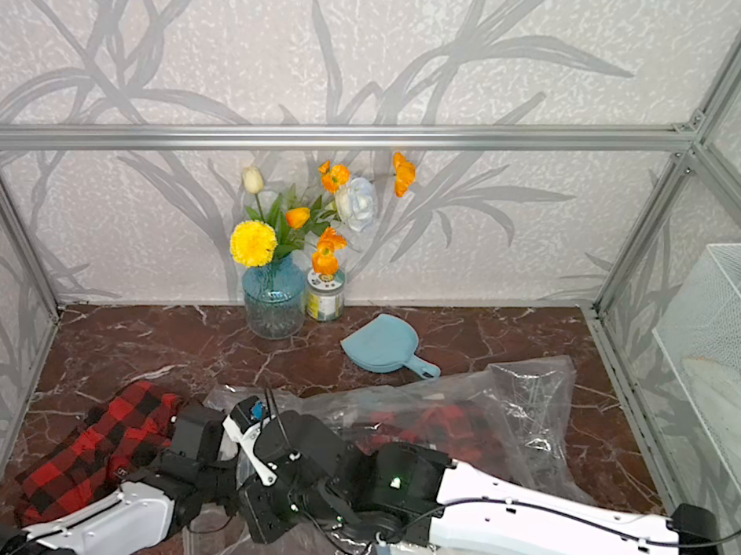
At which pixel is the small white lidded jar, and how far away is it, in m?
(325, 304), 1.177 m
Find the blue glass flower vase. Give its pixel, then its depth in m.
(276, 310), 1.114 m
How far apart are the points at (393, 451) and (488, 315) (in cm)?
78.9
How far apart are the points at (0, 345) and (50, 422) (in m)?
0.184
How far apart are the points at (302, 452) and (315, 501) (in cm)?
8.3
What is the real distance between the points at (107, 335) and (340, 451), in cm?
79.9
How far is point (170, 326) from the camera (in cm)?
120.9
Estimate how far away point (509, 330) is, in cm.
119.5
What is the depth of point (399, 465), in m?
0.523
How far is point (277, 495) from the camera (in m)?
0.602
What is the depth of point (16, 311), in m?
1.147
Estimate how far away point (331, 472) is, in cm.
51.3
